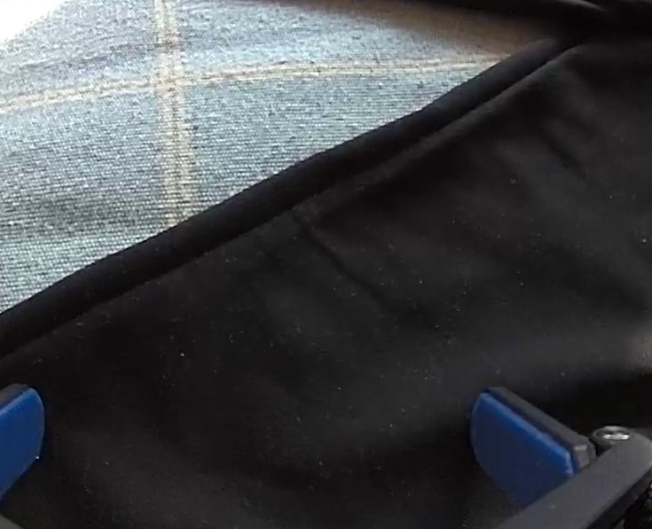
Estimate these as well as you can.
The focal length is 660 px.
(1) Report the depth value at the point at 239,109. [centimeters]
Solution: 20.2 cm
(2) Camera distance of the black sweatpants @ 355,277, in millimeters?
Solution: 175 mm
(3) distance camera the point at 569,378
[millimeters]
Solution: 167 mm
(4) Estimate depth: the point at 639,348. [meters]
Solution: 0.173 m
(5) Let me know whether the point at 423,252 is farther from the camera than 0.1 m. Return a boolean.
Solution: true
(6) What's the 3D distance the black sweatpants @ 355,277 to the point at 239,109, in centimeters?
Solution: 6.8 cm
